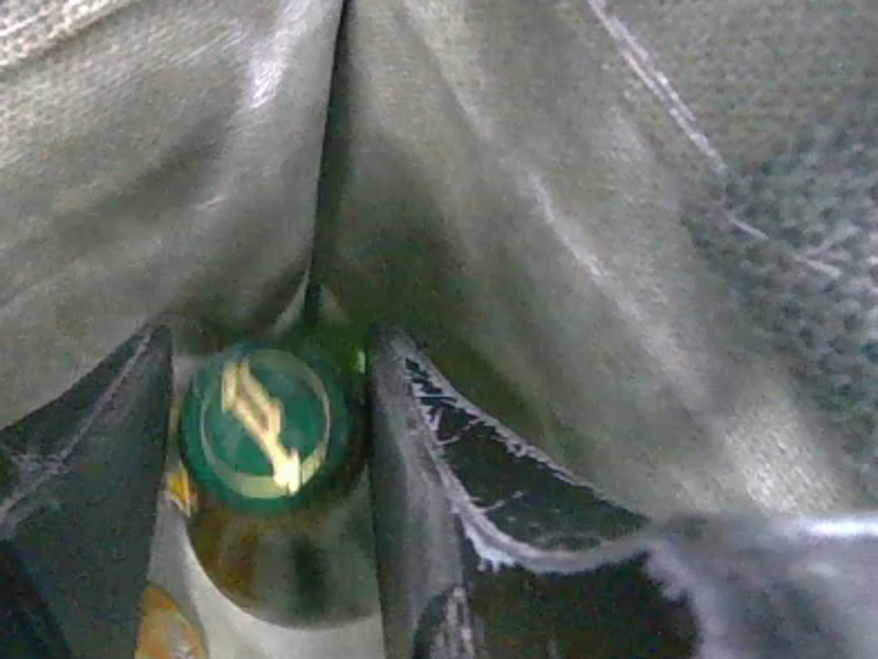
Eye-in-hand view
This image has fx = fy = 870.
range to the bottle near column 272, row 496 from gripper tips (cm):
2.5
